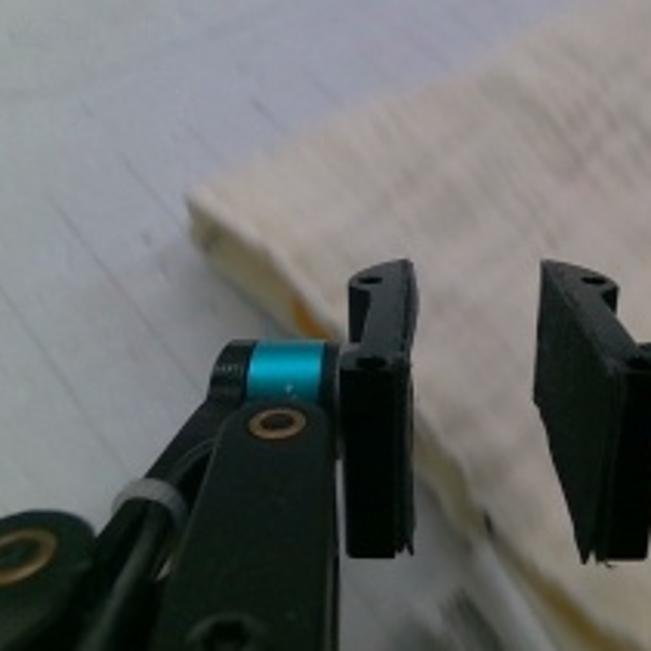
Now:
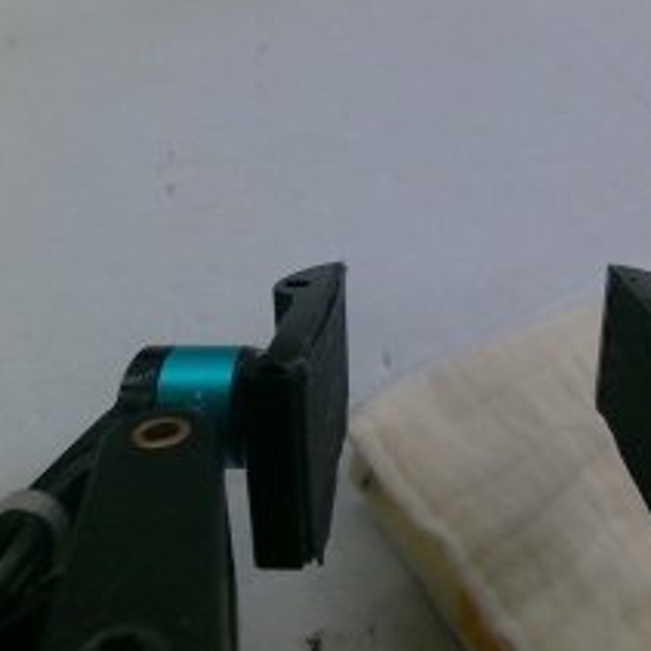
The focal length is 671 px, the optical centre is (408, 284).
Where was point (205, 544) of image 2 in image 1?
on the gripper
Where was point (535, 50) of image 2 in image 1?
out of view
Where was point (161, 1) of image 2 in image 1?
out of view
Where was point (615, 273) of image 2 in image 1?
on the gripper
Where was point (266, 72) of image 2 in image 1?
out of view
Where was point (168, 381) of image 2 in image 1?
on the gripper
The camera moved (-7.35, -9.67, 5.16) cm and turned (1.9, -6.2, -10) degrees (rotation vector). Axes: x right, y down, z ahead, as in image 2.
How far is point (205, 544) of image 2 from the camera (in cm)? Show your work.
In image 1: it moves with the camera, so can't triangulate
Depth by eye ≈ 5.4 cm
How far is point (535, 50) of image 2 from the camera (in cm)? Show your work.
In image 1: out of view, so can't triangulate
Depth by eye ≈ 22.5 cm
